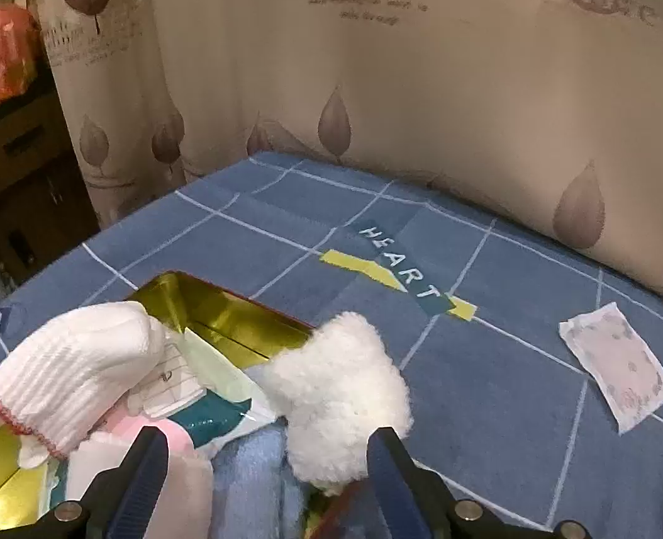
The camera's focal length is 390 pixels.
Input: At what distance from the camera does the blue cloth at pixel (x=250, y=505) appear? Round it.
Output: The camera is 13 cm from the blue cloth at pixel (x=250, y=505).
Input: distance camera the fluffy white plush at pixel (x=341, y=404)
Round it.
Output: I'd estimate 13 cm.
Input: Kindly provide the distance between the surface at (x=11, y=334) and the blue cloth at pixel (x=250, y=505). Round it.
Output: About 28 cm apart.
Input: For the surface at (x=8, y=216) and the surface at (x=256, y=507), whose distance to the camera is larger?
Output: The surface at (x=8, y=216) sits farther back.
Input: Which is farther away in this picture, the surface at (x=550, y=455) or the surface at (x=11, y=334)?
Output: The surface at (x=11, y=334) sits farther back.
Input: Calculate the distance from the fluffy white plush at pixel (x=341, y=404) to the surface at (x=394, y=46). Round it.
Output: 33 cm
